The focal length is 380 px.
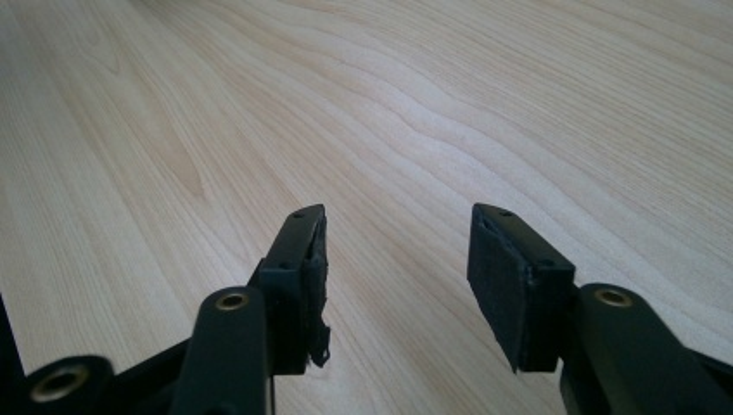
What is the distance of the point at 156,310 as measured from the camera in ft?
0.61

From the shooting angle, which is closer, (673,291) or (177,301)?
(673,291)

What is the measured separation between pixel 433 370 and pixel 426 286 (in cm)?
3.4

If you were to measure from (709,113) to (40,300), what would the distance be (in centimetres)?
34.4

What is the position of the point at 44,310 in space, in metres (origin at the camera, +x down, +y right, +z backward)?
(0.055, -0.172, -0.200)

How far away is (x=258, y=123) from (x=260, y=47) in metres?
0.06

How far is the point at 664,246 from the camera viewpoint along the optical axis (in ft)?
0.48

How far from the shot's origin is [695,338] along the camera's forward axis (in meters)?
0.13

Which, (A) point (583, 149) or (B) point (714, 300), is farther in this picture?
(A) point (583, 149)

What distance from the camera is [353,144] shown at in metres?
0.20

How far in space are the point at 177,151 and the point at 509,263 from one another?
0.21 meters

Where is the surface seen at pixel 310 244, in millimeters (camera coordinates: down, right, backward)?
(8, -12, -82)

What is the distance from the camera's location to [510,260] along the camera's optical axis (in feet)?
0.24

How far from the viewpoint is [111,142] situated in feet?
0.80

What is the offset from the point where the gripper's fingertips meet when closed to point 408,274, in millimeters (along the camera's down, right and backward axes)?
(23, 10, -53)

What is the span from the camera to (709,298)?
0.14 m

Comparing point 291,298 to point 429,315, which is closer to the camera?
point 291,298

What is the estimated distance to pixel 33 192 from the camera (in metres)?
0.24

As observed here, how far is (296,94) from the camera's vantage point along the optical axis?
8.81 inches

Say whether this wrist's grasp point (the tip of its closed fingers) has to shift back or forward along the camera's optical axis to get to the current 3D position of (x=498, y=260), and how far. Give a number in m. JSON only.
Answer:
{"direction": "back", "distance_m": 0.033}

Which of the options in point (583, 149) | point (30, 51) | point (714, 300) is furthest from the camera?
point (30, 51)

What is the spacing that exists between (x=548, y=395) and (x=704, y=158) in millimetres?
120

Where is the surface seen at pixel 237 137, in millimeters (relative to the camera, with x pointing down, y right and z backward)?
(-41, -75, -220)

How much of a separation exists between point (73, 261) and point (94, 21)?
21.6 centimetres

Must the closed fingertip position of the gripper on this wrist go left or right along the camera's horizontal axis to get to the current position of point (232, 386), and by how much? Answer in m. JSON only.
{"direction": "left", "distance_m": 0.027}

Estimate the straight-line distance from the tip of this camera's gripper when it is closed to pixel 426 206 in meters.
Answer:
0.07

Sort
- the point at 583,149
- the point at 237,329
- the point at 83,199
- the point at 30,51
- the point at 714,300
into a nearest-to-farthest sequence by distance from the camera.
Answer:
the point at 237,329 < the point at 714,300 < the point at 583,149 < the point at 83,199 < the point at 30,51
